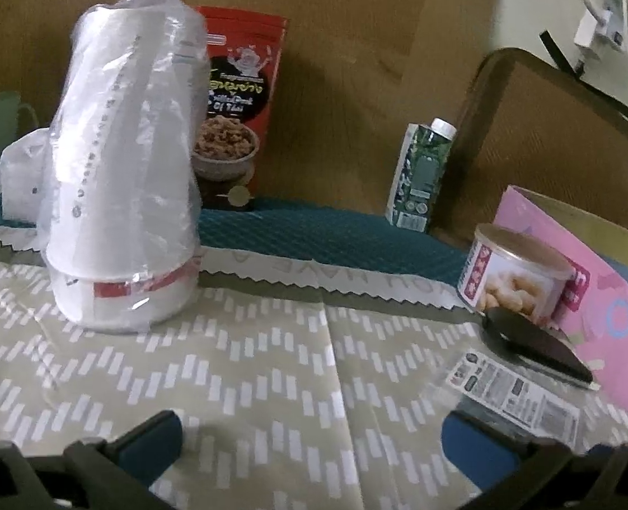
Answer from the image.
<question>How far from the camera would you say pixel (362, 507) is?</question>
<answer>Roughly 12.8 centimeters.</answer>
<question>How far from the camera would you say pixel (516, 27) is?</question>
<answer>Roughly 43.8 centimeters.</answer>
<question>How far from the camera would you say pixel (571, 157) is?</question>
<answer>Roughly 48.1 centimeters.</answer>
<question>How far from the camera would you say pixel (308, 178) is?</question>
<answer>Roughly 49.5 centimeters.</answer>
